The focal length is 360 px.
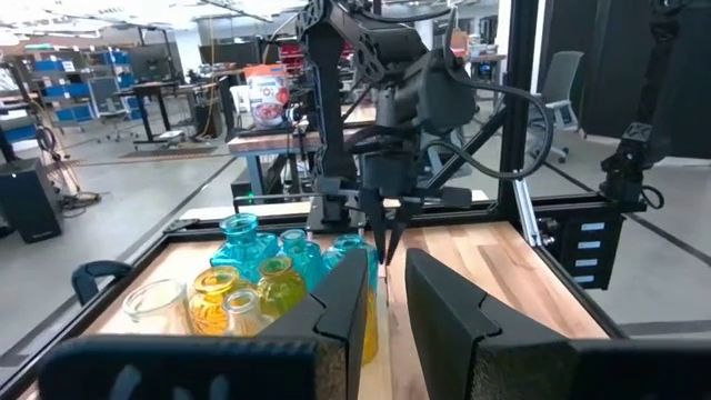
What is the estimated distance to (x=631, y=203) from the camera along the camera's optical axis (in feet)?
2.41

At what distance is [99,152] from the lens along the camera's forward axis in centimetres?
532.3

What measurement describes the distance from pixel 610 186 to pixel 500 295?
434 millimetres

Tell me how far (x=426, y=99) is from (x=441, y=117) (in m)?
0.02

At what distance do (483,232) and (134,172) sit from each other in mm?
4858

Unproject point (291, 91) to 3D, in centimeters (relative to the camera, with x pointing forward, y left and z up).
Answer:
(182.2, 33.6, 56.7)

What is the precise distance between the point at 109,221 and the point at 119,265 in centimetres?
311.1

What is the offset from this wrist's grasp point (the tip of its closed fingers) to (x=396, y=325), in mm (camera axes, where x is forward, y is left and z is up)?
(385, -42, -148)

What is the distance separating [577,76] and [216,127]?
16.550 feet

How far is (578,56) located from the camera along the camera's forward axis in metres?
3.58

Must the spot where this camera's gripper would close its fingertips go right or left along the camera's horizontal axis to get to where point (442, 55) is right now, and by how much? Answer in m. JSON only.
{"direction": "right", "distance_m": 0.073}

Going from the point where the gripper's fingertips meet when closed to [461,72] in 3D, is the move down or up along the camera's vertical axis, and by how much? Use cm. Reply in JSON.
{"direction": "up", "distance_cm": 15.0}

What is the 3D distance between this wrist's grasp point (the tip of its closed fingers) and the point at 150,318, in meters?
0.25

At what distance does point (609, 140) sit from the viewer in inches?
154.31

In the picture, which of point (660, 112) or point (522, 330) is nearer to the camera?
point (522, 330)

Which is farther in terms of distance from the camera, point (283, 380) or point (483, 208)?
point (483, 208)

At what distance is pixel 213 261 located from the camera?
1.427 ft

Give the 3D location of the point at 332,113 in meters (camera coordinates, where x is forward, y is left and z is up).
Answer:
(0.662, 0.046, 0.165)

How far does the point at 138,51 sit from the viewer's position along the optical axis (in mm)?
4981

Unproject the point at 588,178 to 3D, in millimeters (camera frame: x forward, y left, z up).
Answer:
(3254, -2099, 229)

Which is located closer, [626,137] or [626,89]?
[626,137]

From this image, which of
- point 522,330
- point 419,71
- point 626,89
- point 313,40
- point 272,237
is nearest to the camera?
point 522,330

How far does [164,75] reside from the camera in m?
5.15

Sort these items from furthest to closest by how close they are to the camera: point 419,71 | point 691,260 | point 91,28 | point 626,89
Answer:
point 91,28
point 626,89
point 691,260
point 419,71

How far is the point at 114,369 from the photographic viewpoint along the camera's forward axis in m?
0.04

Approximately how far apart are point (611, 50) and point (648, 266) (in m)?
2.58

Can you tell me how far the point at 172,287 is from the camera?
0.29 meters
